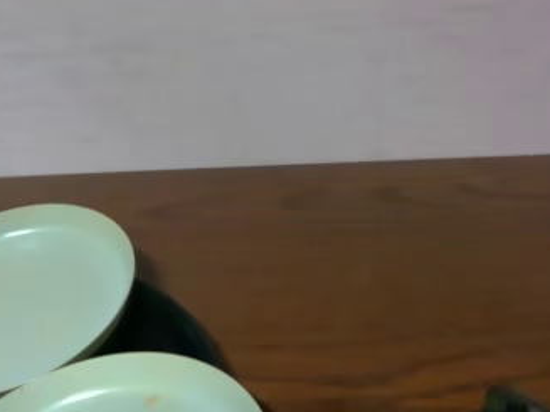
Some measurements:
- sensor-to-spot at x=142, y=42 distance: 54.5 cm.
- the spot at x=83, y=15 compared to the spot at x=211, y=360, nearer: The spot at x=211, y=360.
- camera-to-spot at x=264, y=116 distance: 58.7 cm.
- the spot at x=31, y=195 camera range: 56.6 cm.
